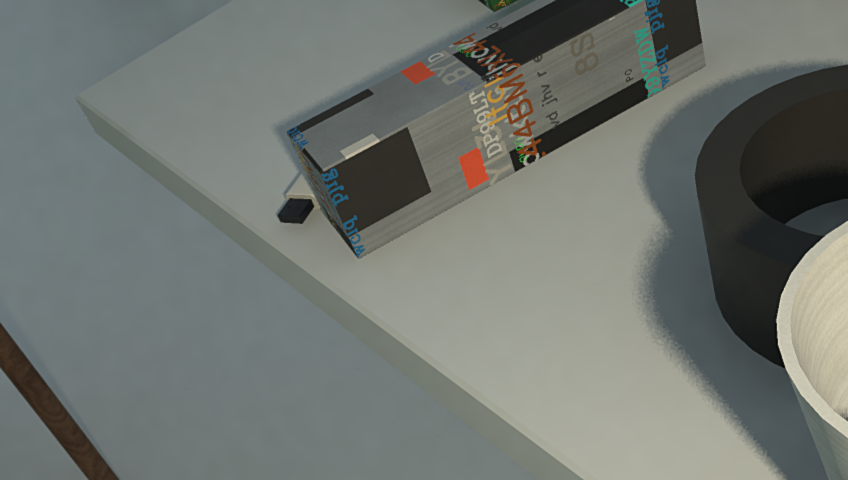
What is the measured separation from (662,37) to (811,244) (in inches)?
6.78

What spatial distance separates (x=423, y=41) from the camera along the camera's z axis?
0.576 metres

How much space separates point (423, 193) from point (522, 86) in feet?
0.195

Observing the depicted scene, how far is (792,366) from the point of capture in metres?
0.240

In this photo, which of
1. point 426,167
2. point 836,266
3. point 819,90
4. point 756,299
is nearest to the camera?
point 836,266

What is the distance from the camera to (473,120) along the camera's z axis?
442mm

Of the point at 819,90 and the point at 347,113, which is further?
the point at 347,113

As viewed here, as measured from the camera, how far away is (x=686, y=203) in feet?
1.372

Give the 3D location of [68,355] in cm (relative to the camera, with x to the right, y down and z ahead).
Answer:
(-52.3, 17.0, 160.5)

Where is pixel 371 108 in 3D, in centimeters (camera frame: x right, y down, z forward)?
(-2.2, -5.4, 44.7)

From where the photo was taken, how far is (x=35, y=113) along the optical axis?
2.263 metres

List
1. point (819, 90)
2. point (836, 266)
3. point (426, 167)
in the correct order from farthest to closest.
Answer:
point (426, 167) → point (819, 90) → point (836, 266)

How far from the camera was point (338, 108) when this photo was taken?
45.5 cm

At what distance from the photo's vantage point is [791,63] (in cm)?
46.6

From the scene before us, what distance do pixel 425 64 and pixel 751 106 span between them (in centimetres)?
14.5

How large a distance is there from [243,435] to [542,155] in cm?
99.0

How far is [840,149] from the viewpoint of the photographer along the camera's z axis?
38.1 centimetres

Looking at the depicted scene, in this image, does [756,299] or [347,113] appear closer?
[756,299]

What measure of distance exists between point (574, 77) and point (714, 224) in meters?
0.137

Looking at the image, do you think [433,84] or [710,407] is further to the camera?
[433,84]

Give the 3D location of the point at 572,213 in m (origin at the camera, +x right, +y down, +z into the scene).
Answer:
(0.059, -0.011, 0.434)

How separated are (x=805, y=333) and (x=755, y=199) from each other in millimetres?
122

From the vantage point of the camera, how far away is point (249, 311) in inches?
61.35
